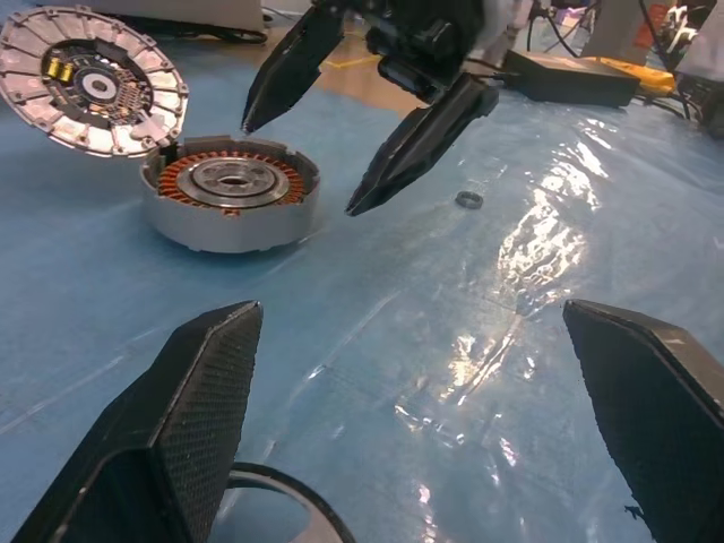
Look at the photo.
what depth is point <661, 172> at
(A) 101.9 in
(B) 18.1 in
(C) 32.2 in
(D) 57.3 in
B
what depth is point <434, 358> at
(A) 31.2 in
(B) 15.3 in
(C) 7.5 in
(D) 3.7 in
C
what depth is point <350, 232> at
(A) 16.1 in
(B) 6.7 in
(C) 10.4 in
C
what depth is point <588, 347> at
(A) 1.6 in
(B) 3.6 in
B
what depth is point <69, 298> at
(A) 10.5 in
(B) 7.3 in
B
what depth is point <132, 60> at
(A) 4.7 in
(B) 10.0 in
B
